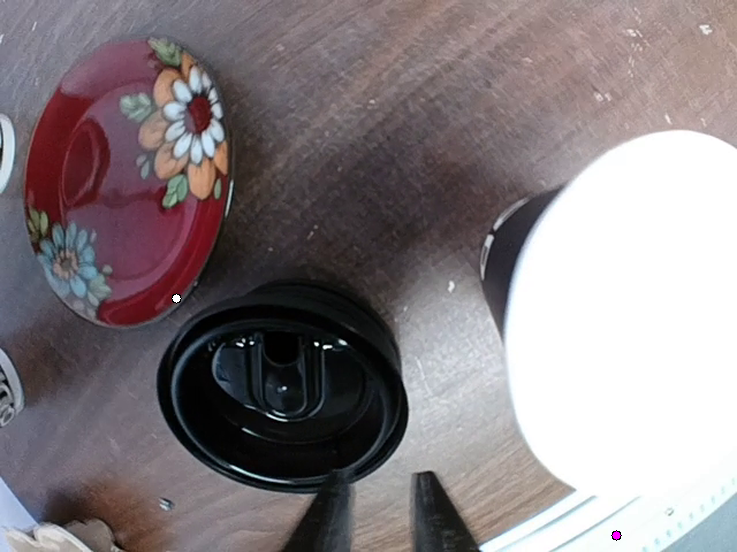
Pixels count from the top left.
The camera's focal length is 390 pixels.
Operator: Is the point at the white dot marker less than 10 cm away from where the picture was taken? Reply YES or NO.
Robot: NO
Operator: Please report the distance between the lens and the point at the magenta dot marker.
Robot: I'd estimate 20.0 cm.
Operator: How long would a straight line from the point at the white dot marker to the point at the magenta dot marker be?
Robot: Around 31.8 cm.
